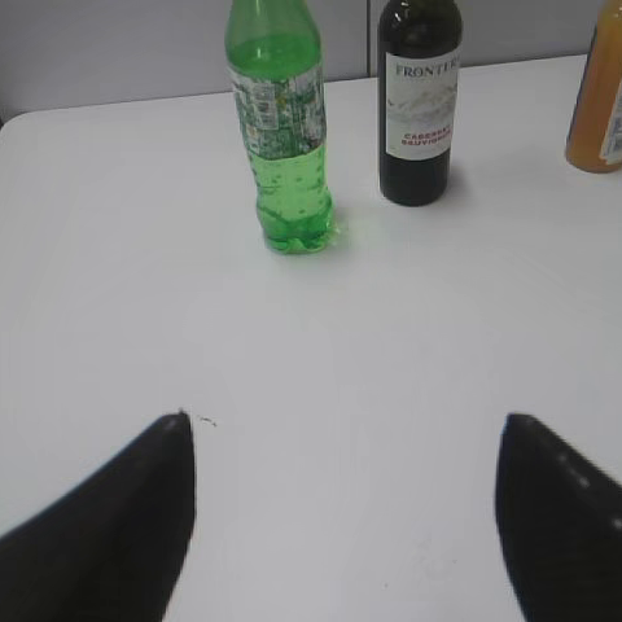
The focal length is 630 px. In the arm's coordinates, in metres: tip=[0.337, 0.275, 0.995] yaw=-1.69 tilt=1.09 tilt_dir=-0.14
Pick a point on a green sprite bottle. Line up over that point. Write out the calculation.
Green sprite bottle: pixel (280, 123)
Going straight down, the gripper lands: below the picture
Error right in the picture ~ -0.034 m
Error up in the picture ~ 0.305 m
Picture right, in the arm's axes = (cos(yaw), sin(yaw)) = (cos(-1.69), sin(-1.69)) = (-0.119, -0.993)
Picture up, in the arm's axes = (-sin(yaw), cos(yaw)) = (0.993, -0.119)
Move = error right * picture right + error up * picture up = -0.034 * (-0.119, -0.993) + 0.305 * (0.993, -0.119) = (0.307, -0.003) m
New position = tip + move = (0.337, 0.275) + (0.307, -0.003) = (0.644, 0.272) m
Distance to move = sqrt(0.307**2 + (-0.003)**2) = 0.307 m
Already lined up (within 0.02 m)? 0.307 >= 0.02, so no
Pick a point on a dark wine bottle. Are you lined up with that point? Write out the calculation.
Dark wine bottle: pixel (416, 103)
Going straight down, the gripper lands: below the picture
Error right in the picture ~ 0.062 m
Error up in the picture ~ 0.356 m
Picture right, in the arm's axes = (cos(yaw), sin(yaw)) = (cos(-1.69), sin(-1.69)) = (-0.119, -0.993)
Picture up, in the arm's axes = (-sin(yaw), cos(yaw)) = (0.993, -0.119)
Move = error right * picture right + error up * picture up = 0.062 * (-0.119, -0.993) + 0.356 * (0.993, -0.119) = (0.346, -0.104) m
New position = tip + move = (0.337, 0.275) + (0.346, -0.104) = (0.683, 0.171) m
Distance to move = sqrt(0.346**2 + (-0.104)**2) = 0.361 m
Lined up (within 0.02 m)? 0.361 >= 0.02, so no
